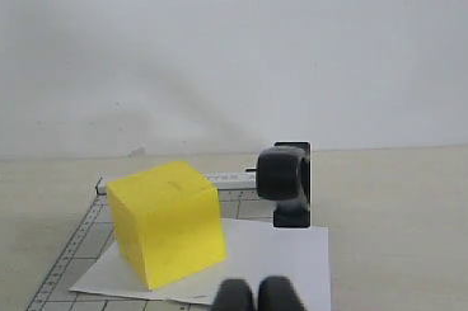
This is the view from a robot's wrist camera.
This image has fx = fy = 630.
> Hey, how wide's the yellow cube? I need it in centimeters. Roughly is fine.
8 centimetres
